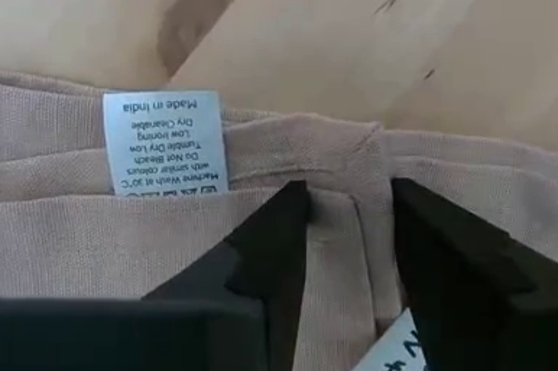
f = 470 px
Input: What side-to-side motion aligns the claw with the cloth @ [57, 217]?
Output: My estimate is 6.9 centimeters left.
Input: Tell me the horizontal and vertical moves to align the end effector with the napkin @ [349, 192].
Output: Roughly 0.0 centimeters right and 0.2 centimeters up.
